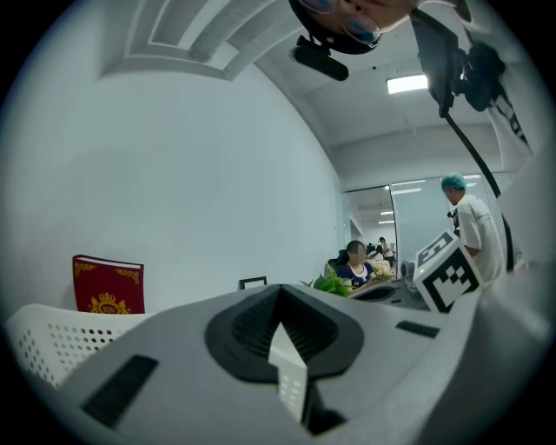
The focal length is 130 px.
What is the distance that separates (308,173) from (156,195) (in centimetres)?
117.8

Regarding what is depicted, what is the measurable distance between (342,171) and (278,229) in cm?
211.9

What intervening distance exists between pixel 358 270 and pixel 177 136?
168.2 cm

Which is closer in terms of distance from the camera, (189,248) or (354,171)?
(189,248)

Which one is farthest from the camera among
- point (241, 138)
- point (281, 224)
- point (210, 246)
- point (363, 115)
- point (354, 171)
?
point (354, 171)

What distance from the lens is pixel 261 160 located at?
0.698 meters

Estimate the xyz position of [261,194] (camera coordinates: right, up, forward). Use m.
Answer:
(-0.084, 0.144, 0.674)

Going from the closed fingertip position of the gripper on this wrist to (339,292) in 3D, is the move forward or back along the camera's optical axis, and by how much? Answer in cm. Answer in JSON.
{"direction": "forward", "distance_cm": 25.7}

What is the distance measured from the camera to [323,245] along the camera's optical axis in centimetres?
135.8

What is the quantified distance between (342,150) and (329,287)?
255.7 cm

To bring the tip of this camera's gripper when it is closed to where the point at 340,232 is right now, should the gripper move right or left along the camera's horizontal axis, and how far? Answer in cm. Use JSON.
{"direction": "right", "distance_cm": 100.4}

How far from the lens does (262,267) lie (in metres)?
0.643

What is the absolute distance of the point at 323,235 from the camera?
1.368 m

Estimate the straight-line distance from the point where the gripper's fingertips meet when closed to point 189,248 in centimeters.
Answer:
41.1

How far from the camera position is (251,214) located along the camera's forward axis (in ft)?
2.016

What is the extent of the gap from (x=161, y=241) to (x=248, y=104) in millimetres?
830

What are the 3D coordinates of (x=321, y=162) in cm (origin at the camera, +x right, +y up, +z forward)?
(56.2, 76.8, 156.1)

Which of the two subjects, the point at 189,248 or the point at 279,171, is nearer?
the point at 189,248

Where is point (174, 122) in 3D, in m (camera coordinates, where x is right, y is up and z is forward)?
(-0.372, 0.361, 0.334)

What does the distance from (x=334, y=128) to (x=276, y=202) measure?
2022 millimetres

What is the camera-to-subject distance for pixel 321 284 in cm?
42.0

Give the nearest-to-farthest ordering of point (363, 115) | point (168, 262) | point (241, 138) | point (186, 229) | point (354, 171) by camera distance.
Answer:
point (168, 262), point (186, 229), point (241, 138), point (363, 115), point (354, 171)

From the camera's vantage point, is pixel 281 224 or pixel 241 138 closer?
pixel 241 138

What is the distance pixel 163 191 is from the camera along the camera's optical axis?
0.332 metres

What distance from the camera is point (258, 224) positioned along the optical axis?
2.118ft

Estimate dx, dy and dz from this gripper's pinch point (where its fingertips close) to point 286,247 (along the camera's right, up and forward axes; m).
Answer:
(0.049, -0.107, 0.705)

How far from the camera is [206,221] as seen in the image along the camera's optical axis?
17.43 inches
